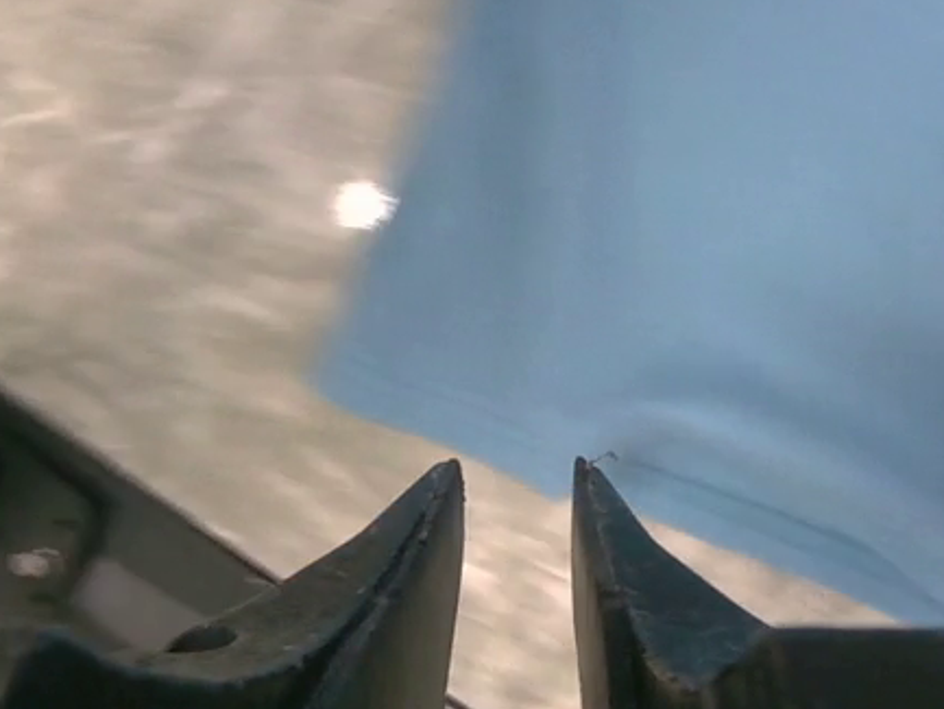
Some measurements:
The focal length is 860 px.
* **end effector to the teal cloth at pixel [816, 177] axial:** 0.119 meters
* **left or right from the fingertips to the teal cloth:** right
